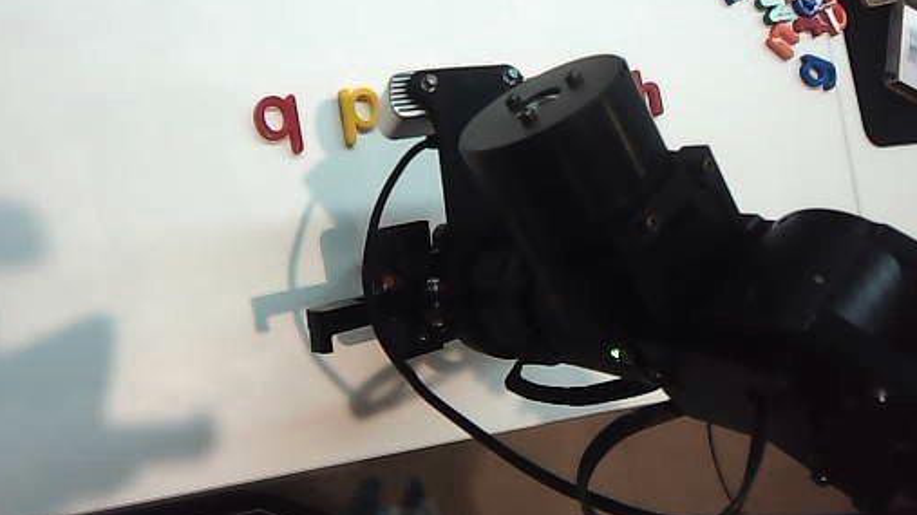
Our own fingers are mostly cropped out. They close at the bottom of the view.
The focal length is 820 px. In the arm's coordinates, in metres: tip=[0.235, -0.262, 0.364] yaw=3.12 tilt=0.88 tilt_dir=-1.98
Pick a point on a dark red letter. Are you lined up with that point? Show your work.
Dark red letter: pixel (279, 120)
Spot straight below the gripper: (148, 436)
Offset right in the picture ≈ 0.043 m
Offset up in the picture ≈ 0.163 m
Picture right, in the arm's axes = (cos(yaw), sin(yaw)) = (cos(3.12), sin(3.12)) = (-1.000, 0.022)
Picture up, in the arm's axes = (-sin(yaw), cos(yaw)) = (-0.022, -1.000)
Move = offset right × picture right + offset up × picture up = 0.043 × (-1.000, 0.022) + 0.163 × (-0.022, -1.000) = (-0.047, -0.162) m
New position = tip + move = (0.235, -0.262) + (-0.047, -0.162) = (0.188, -0.424) m
Length of the move = √((-0.047)² + (-0.162)²) = 0.169 m
Lined up (within 0.02 m)? 0.169 ≥ 0.02, so no
